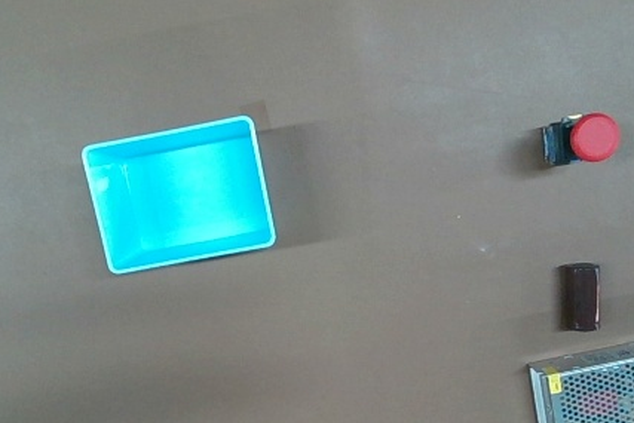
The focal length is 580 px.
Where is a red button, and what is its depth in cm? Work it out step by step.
Location: (594, 137)
Edges: (570, 137), (619, 137)
Size in the image = 619 - 570 = 49 px
True size ~ 3.9 cm
Distance from the camera = focal length * true size / size in the image = 580 * 3.9 / 49 = 46.2 cm
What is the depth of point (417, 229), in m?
0.550
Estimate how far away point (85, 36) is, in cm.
52.8
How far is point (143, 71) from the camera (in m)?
0.532
